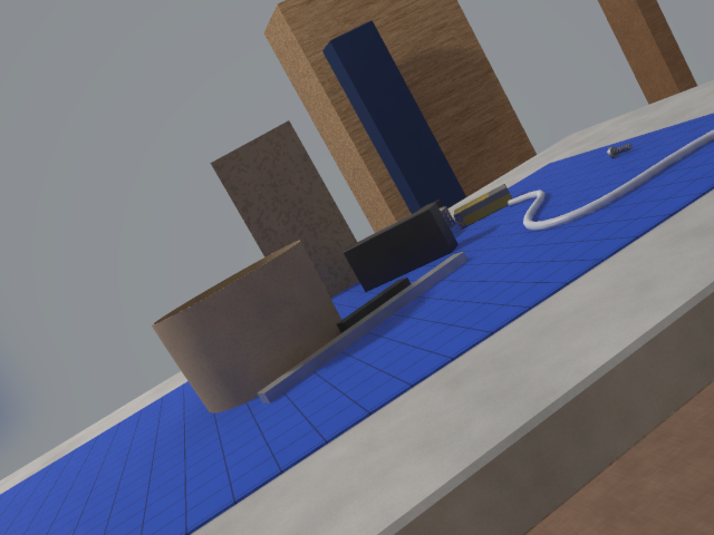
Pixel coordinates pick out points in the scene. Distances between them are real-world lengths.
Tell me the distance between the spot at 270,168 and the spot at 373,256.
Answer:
15 centimetres.
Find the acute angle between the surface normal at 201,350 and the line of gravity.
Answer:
88°.
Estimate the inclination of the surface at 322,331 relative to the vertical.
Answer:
3°.
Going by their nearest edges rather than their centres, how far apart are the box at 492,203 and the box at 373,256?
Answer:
7 centimetres.
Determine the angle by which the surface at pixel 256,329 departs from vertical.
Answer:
3°.
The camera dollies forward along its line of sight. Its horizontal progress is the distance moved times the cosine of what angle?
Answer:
7°.
